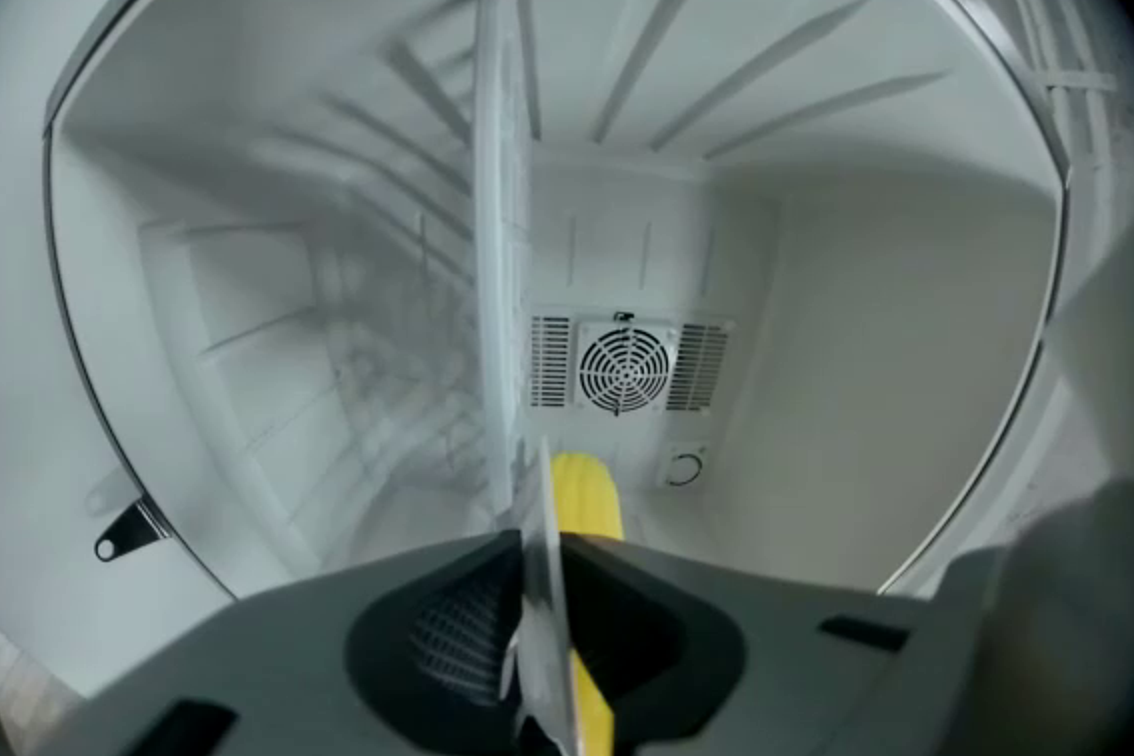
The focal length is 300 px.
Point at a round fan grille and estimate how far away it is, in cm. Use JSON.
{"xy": [627, 363], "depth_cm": 25.4}
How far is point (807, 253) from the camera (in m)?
0.18
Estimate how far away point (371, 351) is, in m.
0.26
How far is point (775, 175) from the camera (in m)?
0.16
